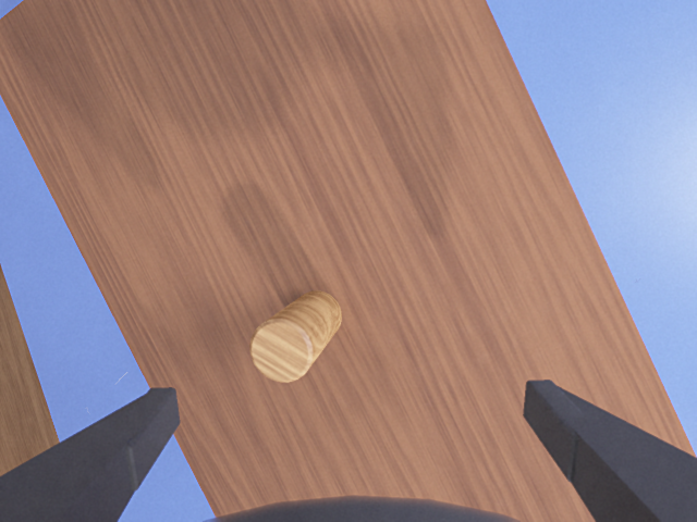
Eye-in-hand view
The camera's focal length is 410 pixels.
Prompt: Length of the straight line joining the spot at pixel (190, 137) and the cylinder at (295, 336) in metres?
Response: 0.109 m

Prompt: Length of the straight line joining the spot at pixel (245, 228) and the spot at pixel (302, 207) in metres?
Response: 0.029 m

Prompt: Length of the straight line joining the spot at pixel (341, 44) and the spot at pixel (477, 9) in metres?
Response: 0.054 m

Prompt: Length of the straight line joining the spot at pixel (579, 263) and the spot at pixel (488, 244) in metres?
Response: 0.035 m

